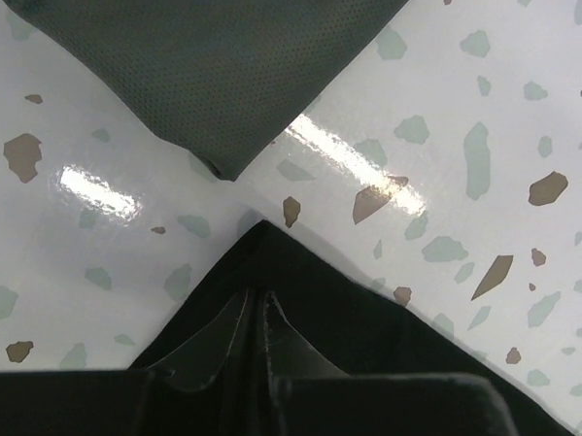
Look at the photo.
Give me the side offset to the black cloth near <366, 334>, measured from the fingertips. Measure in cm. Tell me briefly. Best guess: 4.8cm to the right.
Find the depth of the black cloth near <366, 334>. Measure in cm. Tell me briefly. Depth: 17.0cm.
